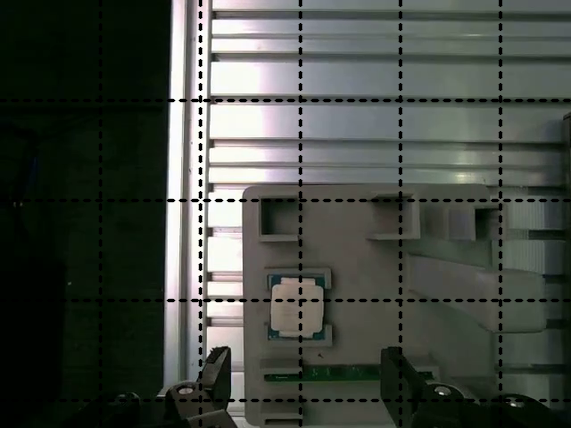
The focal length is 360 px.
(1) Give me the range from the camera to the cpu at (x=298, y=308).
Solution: roughly 29.1 centimetres
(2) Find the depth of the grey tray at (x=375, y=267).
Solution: roughly 30.7 centimetres
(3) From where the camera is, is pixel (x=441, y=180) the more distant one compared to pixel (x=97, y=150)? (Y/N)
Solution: N
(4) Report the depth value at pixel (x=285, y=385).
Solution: roughly 30.4 centimetres
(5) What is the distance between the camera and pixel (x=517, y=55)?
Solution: roughly 31.7 centimetres
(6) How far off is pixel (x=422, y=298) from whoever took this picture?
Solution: roughly 30.6 centimetres
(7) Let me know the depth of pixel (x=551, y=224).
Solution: roughly 31.2 centimetres
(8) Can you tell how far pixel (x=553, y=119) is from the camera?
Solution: roughly 31.5 centimetres
